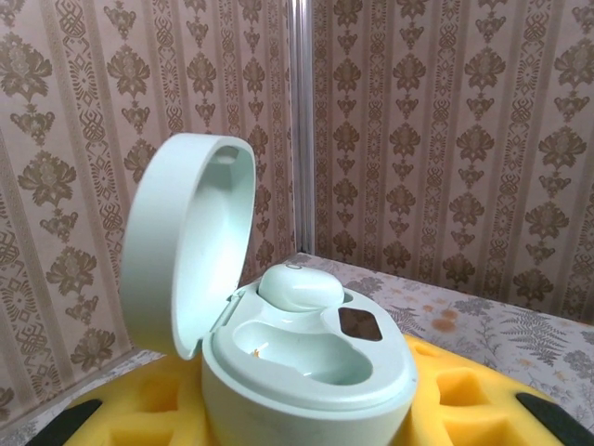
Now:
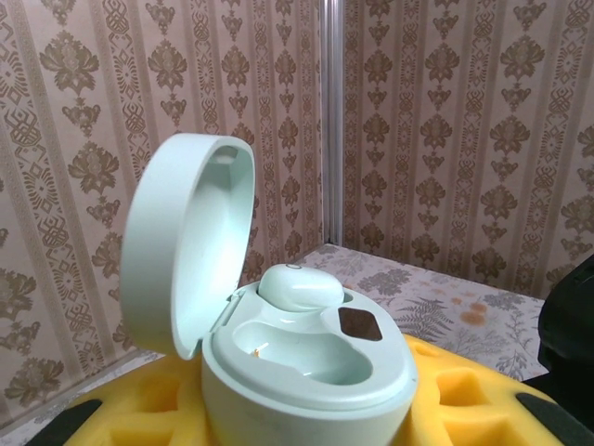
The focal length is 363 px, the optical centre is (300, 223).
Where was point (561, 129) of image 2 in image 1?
[522, 138]
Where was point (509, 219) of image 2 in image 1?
[476, 226]
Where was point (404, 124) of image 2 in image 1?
[373, 133]
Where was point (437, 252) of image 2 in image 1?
[409, 259]
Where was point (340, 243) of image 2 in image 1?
[312, 252]
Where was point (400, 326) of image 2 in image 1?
hidden
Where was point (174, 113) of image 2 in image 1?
[136, 121]
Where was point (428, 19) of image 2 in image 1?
[395, 30]
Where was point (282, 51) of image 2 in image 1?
[250, 59]
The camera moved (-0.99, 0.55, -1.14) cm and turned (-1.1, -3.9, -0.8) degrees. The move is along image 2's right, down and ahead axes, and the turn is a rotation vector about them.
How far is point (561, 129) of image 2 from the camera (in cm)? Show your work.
In image 1: (522, 138)
Lens distortion: small
Without the rotation = (522, 138) rotated by (1.1, 3.9, 0.8) degrees = (560, 130)
Parallax in x = 560 - 561 = -1 px, too small to triangulate
Estimated depth ≈ 63.3 cm
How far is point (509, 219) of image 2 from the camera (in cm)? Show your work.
In image 1: (476, 226)
Lens distortion: small
Without the rotation = (476, 226) rotated by (1.1, 3.9, 0.8) degrees = (508, 222)
Parallax in y = 222 - 219 = 3 px, too small to triangulate
Estimated depth ≈ 72.7 cm
